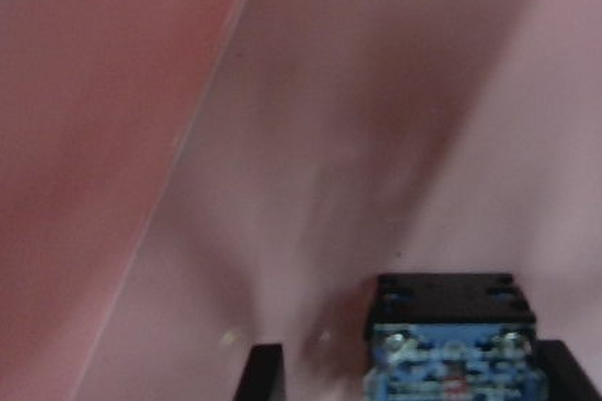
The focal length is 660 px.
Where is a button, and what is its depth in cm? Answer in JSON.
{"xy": [449, 379], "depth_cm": 12.9}
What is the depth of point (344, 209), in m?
0.155
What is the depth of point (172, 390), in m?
0.165
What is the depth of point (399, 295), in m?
0.144
